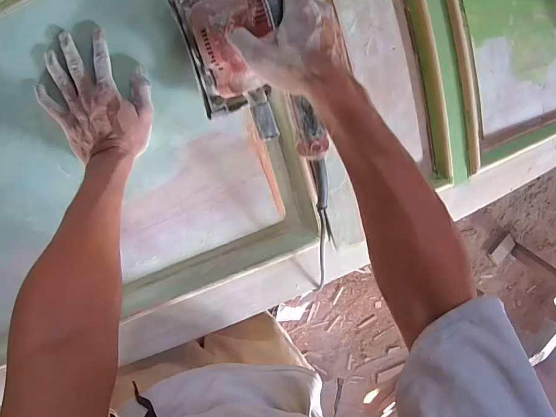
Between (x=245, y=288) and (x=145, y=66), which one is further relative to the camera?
(x=245, y=288)

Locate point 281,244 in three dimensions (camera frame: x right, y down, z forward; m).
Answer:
(0.006, 0.058, 0.612)

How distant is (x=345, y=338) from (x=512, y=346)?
1.697 meters

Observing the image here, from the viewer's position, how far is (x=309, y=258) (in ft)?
2.041

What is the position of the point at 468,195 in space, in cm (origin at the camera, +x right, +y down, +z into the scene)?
(39.6, -3.1, 71.2)

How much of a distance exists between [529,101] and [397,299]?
67.8 cm

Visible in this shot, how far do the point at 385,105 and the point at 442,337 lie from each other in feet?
1.355

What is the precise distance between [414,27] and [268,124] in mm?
328

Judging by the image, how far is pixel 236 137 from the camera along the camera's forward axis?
531 millimetres

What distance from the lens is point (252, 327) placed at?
0.768m

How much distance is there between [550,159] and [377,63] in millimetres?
566

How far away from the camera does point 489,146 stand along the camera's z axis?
696 millimetres

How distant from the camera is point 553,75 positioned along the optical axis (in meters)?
0.710

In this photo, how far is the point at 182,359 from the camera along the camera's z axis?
2.139 ft

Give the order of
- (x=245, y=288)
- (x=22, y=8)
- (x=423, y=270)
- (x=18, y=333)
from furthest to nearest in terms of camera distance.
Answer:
(x=245, y=288), (x=22, y=8), (x=423, y=270), (x=18, y=333)

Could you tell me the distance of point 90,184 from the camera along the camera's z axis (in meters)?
0.396

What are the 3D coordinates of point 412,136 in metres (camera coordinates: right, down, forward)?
(0.237, -0.129, 0.627)

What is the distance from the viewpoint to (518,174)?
743mm

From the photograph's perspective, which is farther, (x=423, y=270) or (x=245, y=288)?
(x=245, y=288)

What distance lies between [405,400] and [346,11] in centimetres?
53.0

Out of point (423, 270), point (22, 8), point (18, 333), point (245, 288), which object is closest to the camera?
point (18, 333)

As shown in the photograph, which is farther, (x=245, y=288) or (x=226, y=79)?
(x=245, y=288)

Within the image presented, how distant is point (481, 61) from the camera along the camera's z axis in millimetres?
629
